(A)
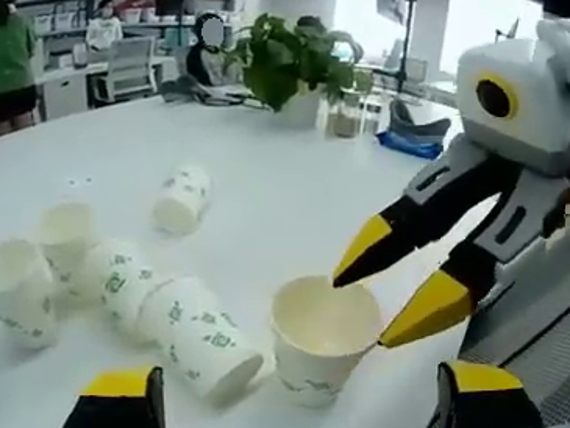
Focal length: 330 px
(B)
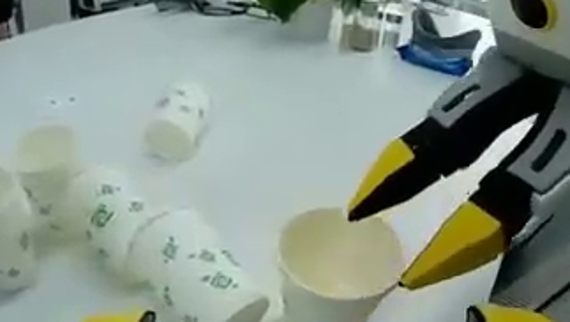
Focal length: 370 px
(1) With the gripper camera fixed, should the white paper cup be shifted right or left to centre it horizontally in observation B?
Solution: right
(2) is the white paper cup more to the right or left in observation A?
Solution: left
